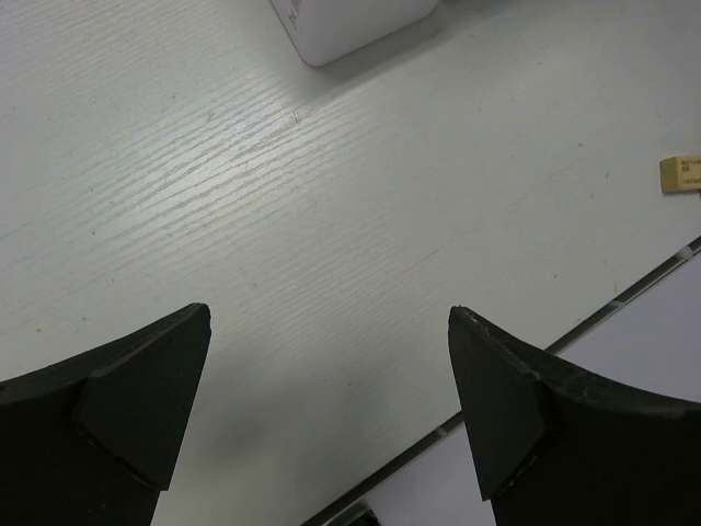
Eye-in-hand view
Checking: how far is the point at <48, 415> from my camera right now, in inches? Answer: The depth is 2.8 inches.
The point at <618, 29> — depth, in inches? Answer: I'd say 11.4 inches.
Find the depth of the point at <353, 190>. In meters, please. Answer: Its depth is about 0.253 meters.
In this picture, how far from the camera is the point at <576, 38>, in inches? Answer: Close to 11.1 inches.
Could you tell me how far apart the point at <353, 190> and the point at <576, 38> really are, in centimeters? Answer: Approximately 18.6 centimeters.
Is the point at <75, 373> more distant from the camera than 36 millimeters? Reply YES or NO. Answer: YES
